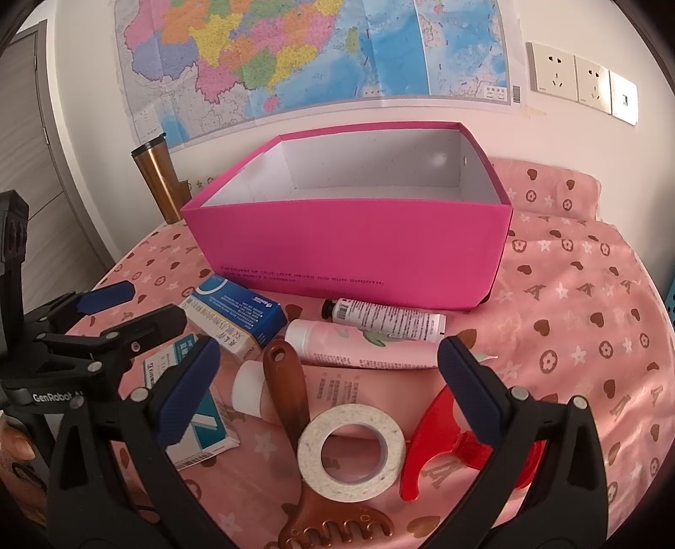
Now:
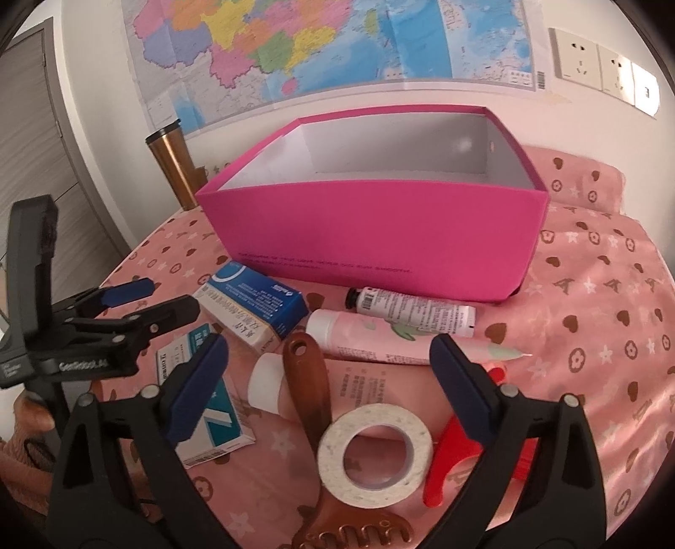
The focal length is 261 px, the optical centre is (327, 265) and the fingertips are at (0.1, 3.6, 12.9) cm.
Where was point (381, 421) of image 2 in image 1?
[355, 420]
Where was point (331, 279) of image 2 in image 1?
[308, 291]
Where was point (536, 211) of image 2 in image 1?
[501, 225]
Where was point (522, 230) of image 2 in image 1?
[489, 243]
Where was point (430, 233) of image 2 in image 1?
[399, 247]
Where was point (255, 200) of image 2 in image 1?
[236, 217]
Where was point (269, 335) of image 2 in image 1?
[251, 344]
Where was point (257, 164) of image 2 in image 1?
[238, 181]
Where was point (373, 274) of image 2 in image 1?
[348, 286]
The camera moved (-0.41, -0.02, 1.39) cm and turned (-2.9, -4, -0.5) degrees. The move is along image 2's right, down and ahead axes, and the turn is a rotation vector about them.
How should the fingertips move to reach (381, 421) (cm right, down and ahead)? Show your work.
Same point in image 1: (355, 420)
Lens distortion: too large to triangulate
Depth by eye ≈ 11.3 cm
Right of the camera ≈ 2.8 cm
Down from the camera ≈ 8.0 cm
Offset = (right, down, depth) − fingertips = (2.8, 8.0, 11.3) − (0.1, 3.6, 12.9) = (2.7, 4.4, -1.6) cm
Is that point where the fingertips would close? no
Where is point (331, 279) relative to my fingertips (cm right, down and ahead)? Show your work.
Same point in image 1: (308, 291)
Lens distortion: small
With the camera's turn undone = (308, 291) rotated by (2.9, 4, 0.5) degrees = (326, 278)
Shift in x = 326 − 331 = -5 px, too small to triangulate
Depth by eye ≈ 23.7 cm
Right of the camera = (x − centre x) × depth / focal length = (331 − 327) × 23.7 / 261 = 0.4 cm
Down from the camera = (y − centre y) × depth / focal length = (279 − 265) × 23.7 / 261 = 1.3 cm
Offset = (right, down, depth) − fingertips = (0.4, 1.3, 23.7) − (0.1, 3.6, 12.9) = (0.3, -2.3, 10.8) cm
Is that point where the fingertips would close? no
